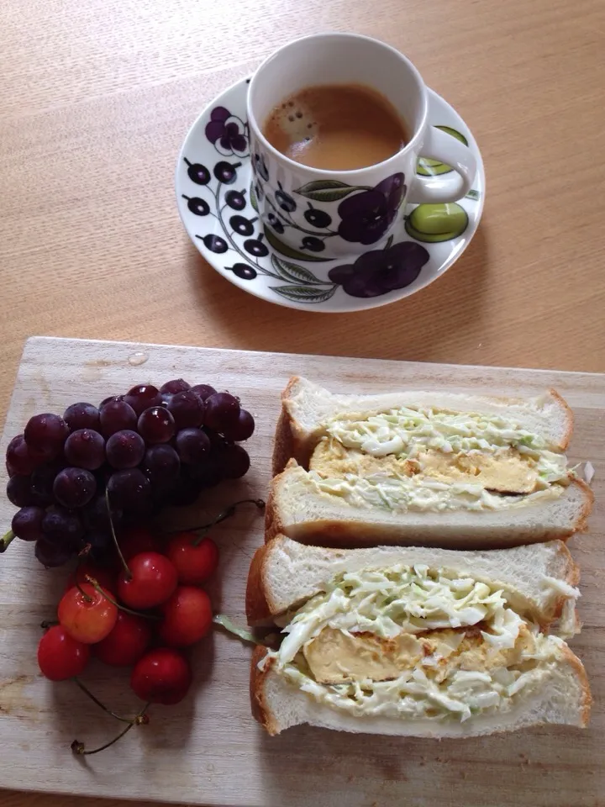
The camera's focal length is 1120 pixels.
the white coffee cup at (349, 187) distance from lens	45.9 centimeters
the white bread slice at (525, 713) camera depth	42.7 centimeters
the spot at (11, 382) z-depth	50.0 centimeters
the cut sandwich half at (415, 640) observed depth	42.5 centimeters
the red cherry at (186, 617) compared to the white saucer at (276, 261), nearer	The red cherry
the spot at (407, 637) distance to camera	42.5 centimeters
the spot at (535, 478) camera distance	45.6 centimeters
